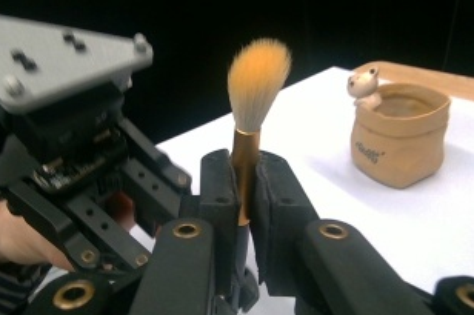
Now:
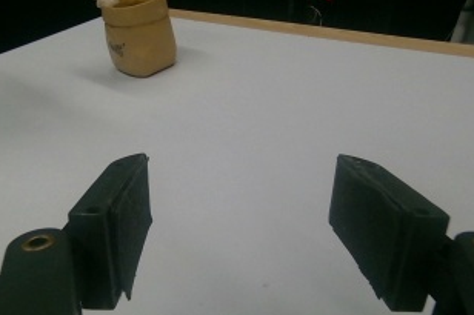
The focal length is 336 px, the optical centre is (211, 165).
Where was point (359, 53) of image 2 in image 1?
out of view
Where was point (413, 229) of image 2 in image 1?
on the gripper
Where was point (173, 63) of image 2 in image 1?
[434, 172]
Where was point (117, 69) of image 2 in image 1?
[359, 169]
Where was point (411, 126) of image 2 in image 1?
out of view
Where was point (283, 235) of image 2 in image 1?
out of view
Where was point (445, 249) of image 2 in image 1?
on the gripper
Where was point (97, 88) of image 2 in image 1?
[339, 194]
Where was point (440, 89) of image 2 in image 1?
out of view
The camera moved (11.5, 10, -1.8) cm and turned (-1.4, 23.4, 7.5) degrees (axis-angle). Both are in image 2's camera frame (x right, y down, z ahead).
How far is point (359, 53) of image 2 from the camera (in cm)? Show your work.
In image 1: out of view, so can't triangulate
Estimated depth ≈ 36.8 cm
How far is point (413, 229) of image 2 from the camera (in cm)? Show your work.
In image 1: it moves with the camera, so can't triangulate
Estimated depth ≈ 6.8 cm
